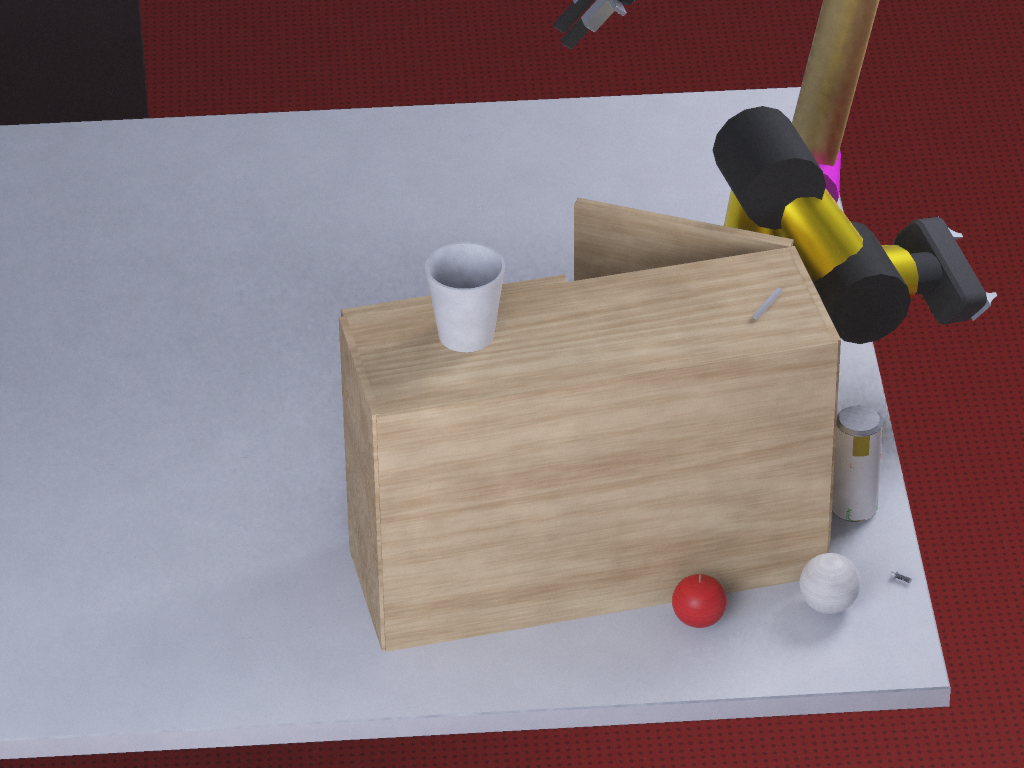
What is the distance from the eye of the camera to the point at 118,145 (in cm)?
512.7

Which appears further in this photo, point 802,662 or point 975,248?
point 975,248

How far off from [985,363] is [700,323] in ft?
6.62

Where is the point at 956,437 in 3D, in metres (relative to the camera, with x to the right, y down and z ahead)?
(0.674, 0.081, 6.105)

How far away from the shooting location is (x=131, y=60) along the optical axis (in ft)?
20.92

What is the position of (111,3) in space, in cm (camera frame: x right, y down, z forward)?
(-62.7, -59.6, 630.7)

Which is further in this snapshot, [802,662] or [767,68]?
[767,68]

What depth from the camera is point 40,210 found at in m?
5.02

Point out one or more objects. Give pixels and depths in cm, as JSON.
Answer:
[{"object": "ball", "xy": [830, 583], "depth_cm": 438.5}, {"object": "cup", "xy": [465, 293], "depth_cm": 419.7}]

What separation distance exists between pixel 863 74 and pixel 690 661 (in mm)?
2647

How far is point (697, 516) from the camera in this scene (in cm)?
437.5

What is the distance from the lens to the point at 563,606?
14.470 ft

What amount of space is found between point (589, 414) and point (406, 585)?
28.3 centimetres

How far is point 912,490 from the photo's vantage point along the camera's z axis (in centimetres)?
601.0

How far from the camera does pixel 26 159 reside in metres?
5.11

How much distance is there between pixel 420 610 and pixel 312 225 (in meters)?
0.78

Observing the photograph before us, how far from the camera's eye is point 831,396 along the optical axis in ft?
14.15

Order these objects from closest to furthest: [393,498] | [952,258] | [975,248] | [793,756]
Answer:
[393,498] → [952,258] → [793,756] → [975,248]
